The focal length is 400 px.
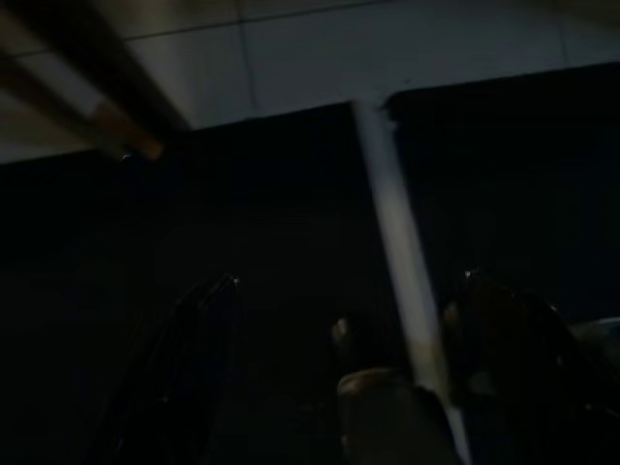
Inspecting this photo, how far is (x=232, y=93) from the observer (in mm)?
678

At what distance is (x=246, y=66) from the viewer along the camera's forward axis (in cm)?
68.5

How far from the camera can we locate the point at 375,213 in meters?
0.665

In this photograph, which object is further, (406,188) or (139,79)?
(406,188)

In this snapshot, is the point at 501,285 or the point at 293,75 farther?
the point at 293,75

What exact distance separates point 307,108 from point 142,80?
301 mm

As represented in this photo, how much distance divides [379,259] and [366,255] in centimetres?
2.2

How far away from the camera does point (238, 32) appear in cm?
69.2

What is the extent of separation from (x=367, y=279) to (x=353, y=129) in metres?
0.260

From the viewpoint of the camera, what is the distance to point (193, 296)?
9.2 centimetres

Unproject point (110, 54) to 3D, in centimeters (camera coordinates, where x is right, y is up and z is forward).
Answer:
(-19.4, 16.2, 36.0)

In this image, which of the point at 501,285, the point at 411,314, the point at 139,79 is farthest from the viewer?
the point at 411,314

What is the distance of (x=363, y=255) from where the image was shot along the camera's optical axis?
0.659 metres

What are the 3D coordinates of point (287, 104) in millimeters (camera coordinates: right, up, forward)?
(-53, 217, 679)

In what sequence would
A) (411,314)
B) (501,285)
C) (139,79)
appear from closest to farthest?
(501,285), (139,79), (411,314)

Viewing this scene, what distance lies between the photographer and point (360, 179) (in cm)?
66.8

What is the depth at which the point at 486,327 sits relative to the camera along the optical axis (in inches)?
3.69

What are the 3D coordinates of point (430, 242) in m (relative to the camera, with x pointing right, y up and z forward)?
(0.193, -0.025, 0.666)

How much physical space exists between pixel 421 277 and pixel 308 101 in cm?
36.2

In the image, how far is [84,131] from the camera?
1.826 ft

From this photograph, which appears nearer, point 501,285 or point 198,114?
point 501,285

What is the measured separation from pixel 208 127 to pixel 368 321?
429mm

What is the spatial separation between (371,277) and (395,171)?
18.6 centimetres
